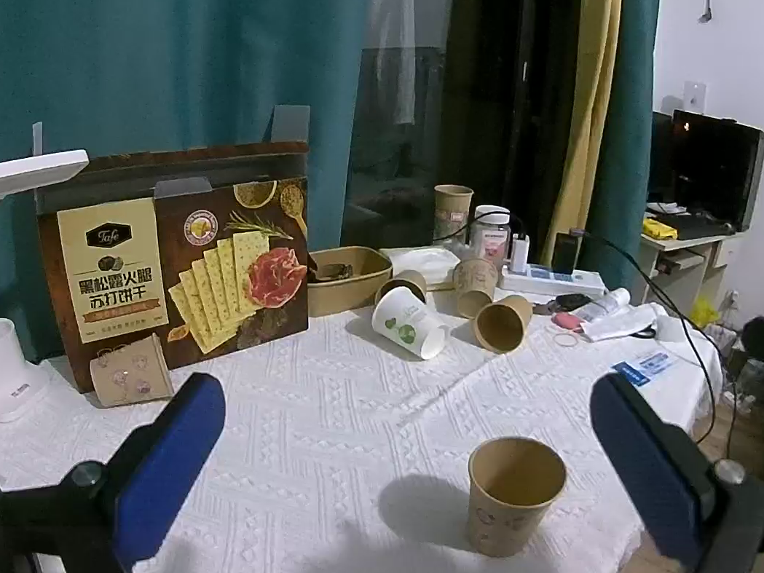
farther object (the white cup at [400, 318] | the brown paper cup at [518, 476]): the white cup
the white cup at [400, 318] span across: 0.062 m
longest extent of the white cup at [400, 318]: 0.103 m
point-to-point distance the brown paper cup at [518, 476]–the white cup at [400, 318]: 0.283 m
